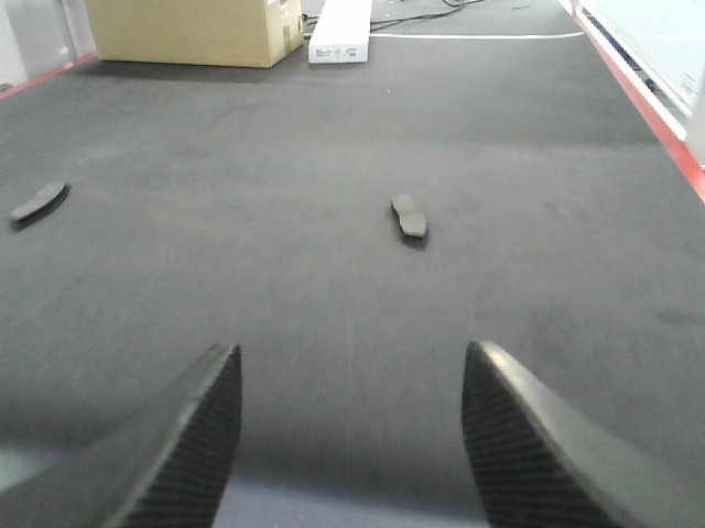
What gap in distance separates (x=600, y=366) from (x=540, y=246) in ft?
0.585

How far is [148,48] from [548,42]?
98.9 cm

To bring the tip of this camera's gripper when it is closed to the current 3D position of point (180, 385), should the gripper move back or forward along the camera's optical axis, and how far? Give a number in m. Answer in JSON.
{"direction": "back", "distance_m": 0.024}

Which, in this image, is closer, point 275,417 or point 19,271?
point 275,417

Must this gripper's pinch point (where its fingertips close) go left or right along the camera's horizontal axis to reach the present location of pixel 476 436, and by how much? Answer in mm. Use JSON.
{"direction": "right", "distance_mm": 26}

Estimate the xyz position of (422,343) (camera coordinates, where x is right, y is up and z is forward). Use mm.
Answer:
(64, -89, 498)

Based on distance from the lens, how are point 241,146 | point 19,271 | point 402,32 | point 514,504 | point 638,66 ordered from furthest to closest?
point 402,32 > point 638,66 > point 241,146 > point 19,271 > point 514,504

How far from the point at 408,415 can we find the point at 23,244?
0.510 metres

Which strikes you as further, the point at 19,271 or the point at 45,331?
the point at 19,271

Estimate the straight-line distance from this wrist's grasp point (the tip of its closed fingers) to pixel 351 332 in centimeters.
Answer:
39.6

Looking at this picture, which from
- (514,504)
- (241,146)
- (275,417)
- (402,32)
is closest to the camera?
(514,504)

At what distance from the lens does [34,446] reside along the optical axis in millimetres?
438

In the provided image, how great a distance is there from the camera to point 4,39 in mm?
1227

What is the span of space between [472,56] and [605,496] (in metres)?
1.360

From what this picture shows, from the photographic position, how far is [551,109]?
0.992 meters

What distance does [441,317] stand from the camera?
52.5 cm

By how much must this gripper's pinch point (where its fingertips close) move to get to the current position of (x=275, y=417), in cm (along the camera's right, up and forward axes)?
(-6.2, -11.0, 32.4)

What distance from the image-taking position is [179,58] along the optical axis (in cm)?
132.0

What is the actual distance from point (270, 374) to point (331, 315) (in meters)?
0.088

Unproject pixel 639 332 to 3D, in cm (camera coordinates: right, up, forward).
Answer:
(26.4, -8.0, 50.4)

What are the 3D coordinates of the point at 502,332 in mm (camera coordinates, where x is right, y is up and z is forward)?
(139, -80, 505)

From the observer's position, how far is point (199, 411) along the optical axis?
0.292 feet

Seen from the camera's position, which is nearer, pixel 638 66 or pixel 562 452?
pixel 562 452

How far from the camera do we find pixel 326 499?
1.278 feet

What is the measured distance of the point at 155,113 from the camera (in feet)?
3.404

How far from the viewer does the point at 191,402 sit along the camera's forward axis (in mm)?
89

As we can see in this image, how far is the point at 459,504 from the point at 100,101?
1.048 metres
